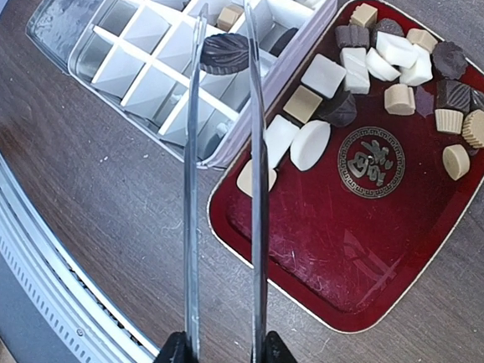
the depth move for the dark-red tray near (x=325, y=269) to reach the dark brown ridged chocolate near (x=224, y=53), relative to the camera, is closer
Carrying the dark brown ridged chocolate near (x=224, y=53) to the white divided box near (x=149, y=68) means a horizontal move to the left in the frame.
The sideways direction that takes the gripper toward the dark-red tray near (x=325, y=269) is right.
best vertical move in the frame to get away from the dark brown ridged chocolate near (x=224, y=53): down
